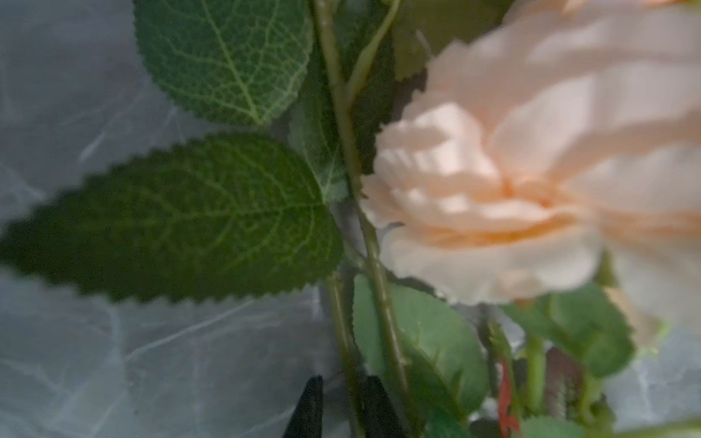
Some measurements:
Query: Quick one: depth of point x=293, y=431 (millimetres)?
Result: Approximately 67 millimetres.
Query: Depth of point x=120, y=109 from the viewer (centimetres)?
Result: The camera is 9.1 centimetres from point x=120, y=109.
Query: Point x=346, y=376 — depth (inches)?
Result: 3.7 inches from the camera.
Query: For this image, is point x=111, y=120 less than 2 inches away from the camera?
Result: no
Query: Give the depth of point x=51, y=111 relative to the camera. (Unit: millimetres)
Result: About 89 millimetres from the camera.
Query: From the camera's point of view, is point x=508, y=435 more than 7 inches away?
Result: no
